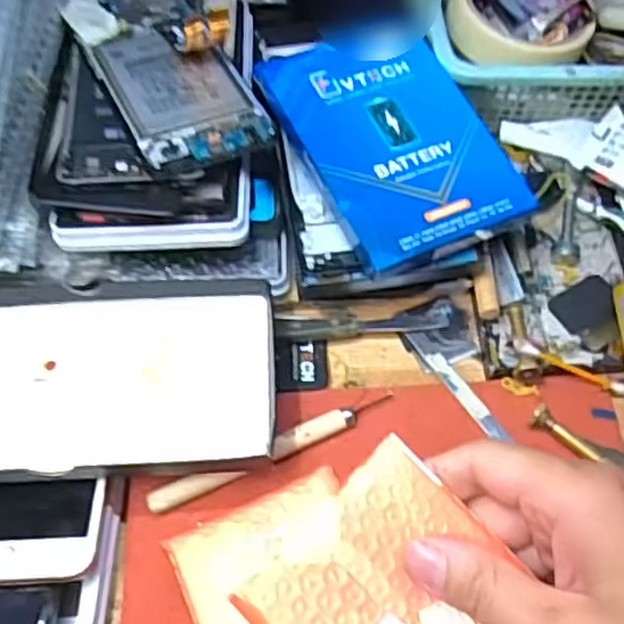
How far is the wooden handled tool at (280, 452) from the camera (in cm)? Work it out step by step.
Edge pixels: (146, 507), (392, 397)
Real size across the view ~ 13.6 cm
Size in the image = sqrt((392 - 146)**2 + (507 - 397)**2) = 269 px
Focal length ~ 710 px
Depth = focal length * real size / size in the image = 710 * 13.6 / 269 = 35.9 cm
